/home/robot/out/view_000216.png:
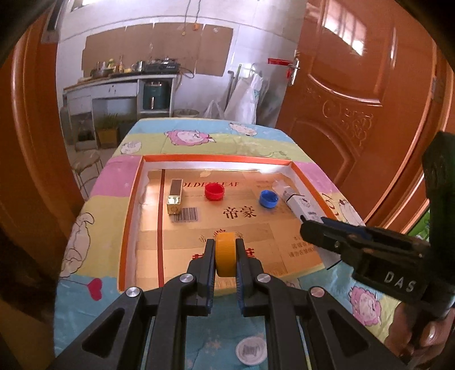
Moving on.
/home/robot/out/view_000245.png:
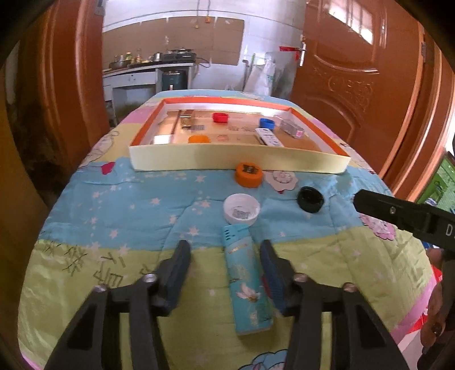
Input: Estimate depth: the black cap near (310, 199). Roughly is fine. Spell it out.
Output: Seventeen centimetres
